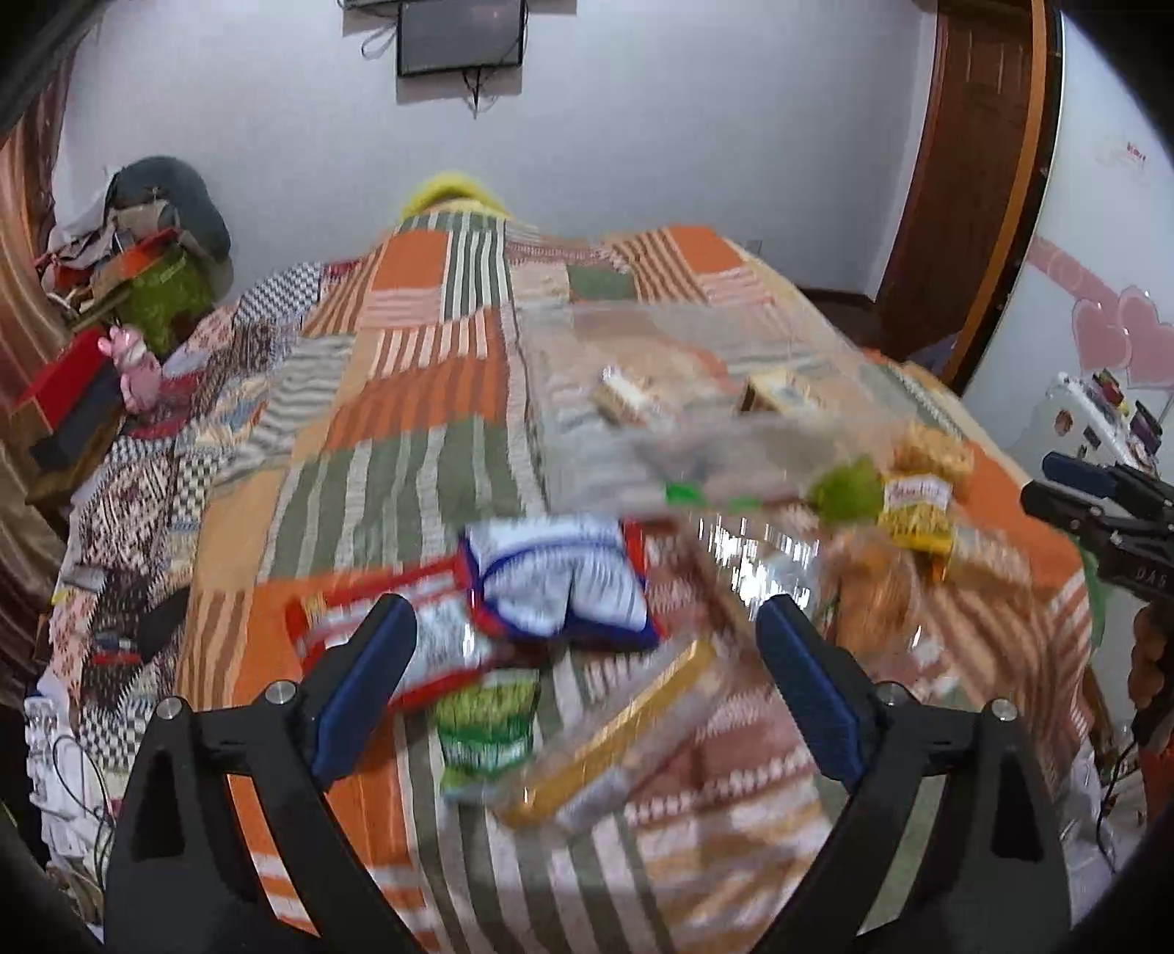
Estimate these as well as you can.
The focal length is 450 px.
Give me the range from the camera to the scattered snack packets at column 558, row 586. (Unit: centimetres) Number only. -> 20.8
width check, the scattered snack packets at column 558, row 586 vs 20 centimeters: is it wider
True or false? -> false
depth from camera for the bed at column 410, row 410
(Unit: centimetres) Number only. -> 36.7
